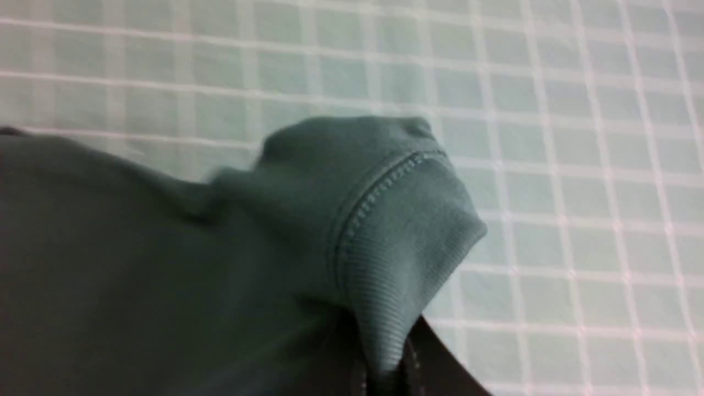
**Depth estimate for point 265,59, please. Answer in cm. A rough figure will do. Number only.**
33

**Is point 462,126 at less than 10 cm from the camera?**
no

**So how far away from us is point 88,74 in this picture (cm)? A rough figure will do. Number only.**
30

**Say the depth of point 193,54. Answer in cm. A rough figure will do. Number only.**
32

